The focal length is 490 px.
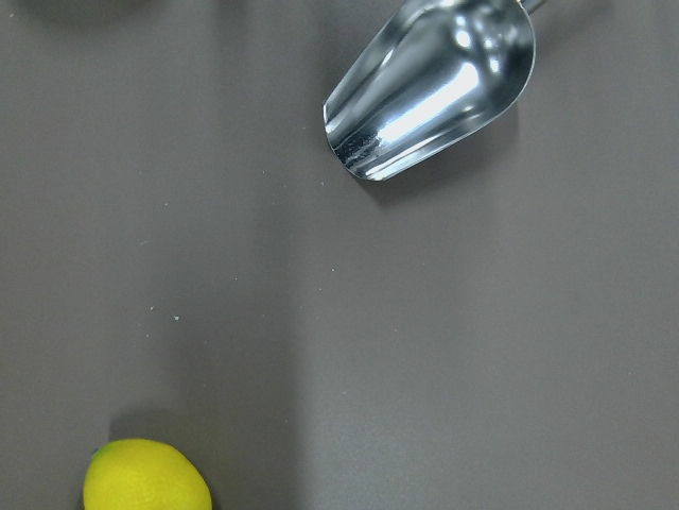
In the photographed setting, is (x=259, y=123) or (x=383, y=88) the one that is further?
(x=259, y=123)

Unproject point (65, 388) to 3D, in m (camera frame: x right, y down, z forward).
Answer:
(-0.202, 0.099, 0.359)

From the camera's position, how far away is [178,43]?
364 mm

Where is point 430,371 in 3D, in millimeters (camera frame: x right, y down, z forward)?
(63, 84, 348)

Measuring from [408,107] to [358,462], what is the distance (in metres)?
0.250

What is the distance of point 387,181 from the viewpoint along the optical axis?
1.159 ft

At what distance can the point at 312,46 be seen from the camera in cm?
36.0

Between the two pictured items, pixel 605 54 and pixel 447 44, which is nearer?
pixel 447 44

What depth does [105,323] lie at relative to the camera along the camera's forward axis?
0.359 meters

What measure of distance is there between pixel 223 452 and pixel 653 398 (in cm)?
30.5

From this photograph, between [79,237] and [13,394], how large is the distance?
12.5 centimetres

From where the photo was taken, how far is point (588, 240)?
34.7 cm

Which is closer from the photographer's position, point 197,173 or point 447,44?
point 447,44

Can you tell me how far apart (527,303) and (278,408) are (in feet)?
0.631

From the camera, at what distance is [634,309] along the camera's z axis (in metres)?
0.344

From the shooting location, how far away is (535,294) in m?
0.347

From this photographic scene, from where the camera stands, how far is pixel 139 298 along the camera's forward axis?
35.9 cm

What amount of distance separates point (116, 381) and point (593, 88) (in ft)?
1.326

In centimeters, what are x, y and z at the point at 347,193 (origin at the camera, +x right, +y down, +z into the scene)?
(0.5, -4.3, 35.5)

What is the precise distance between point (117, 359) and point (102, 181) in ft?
0.432

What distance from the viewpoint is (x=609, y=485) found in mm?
341
